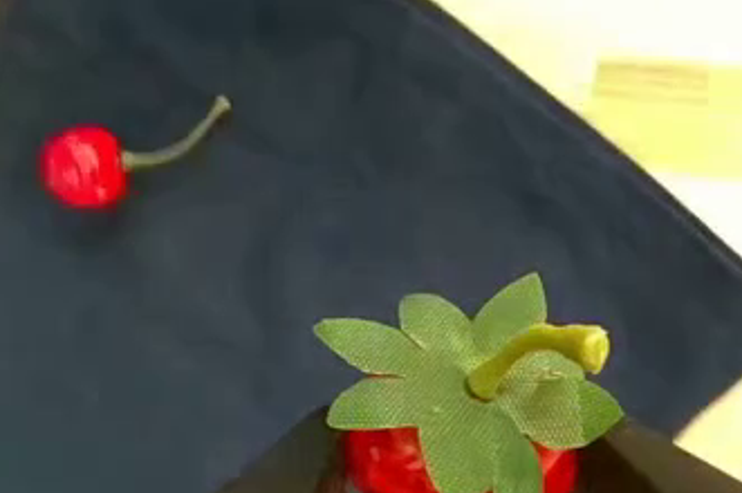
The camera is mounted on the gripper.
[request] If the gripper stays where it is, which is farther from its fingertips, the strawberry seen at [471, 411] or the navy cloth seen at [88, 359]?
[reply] the navy cloth
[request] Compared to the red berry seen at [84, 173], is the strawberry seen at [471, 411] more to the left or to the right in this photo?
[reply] right
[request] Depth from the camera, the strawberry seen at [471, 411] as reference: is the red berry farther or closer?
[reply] farther
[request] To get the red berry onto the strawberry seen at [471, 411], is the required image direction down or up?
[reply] down
